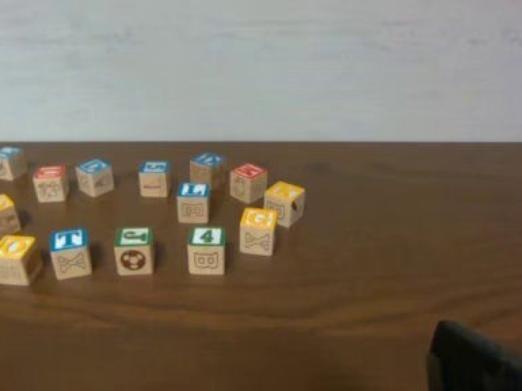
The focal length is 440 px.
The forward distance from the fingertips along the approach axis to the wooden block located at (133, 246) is 24.8 cm.
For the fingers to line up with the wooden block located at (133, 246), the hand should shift 5.4 cm left.
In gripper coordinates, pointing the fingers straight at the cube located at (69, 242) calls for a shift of 10.8 cm left and 10.8 cm down.
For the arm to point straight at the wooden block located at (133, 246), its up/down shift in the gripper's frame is 11.0 cm down.
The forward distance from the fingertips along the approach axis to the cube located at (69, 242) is 25.2 cm.
